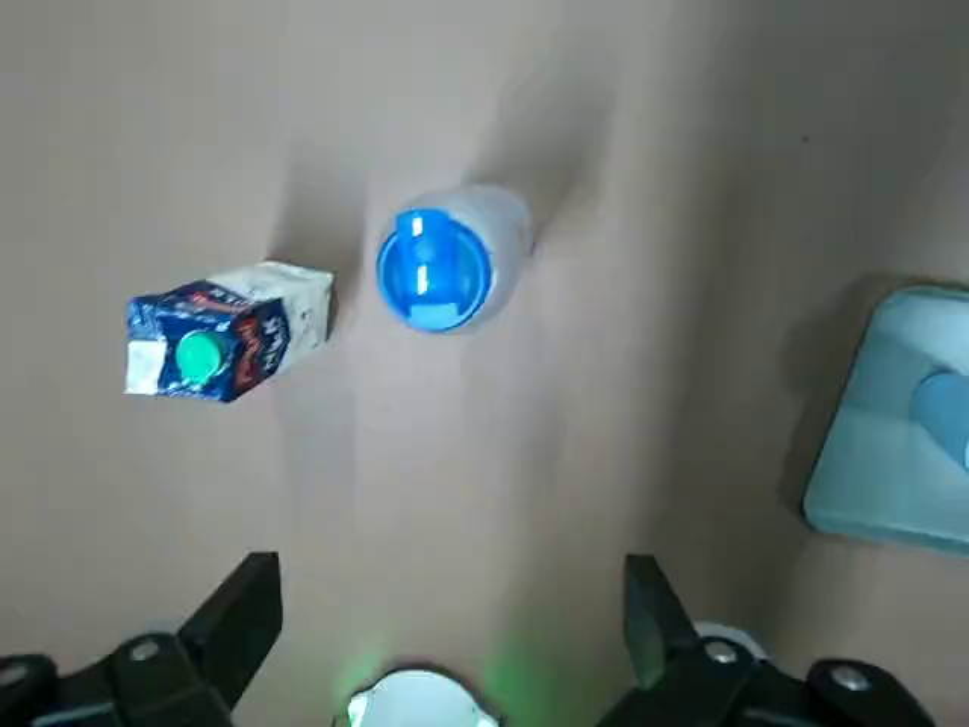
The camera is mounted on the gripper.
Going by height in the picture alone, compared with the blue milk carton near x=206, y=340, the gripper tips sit lower.
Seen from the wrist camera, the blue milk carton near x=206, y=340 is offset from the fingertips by 20 cm to the left.
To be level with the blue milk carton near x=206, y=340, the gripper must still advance 27 cm.
